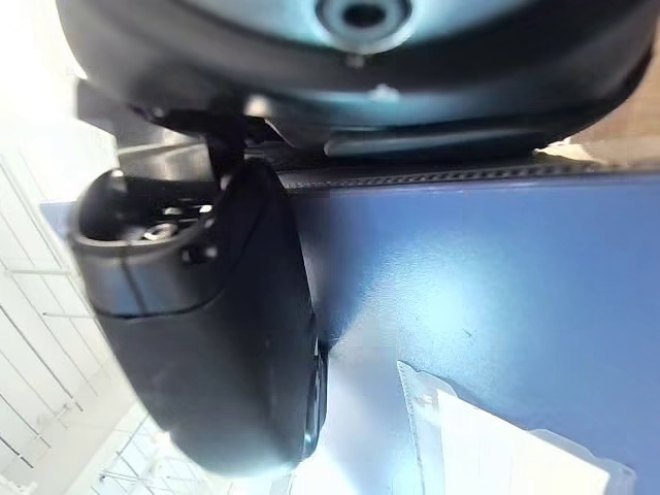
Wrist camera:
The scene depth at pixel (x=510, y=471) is 0.10 metres.
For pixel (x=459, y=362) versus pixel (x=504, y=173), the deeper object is pixel (x=459, y=362).
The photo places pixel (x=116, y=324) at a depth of 0.05 metres.
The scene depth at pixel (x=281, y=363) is 0.06 metres.
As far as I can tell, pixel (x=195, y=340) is 0.05 metres from the camera.
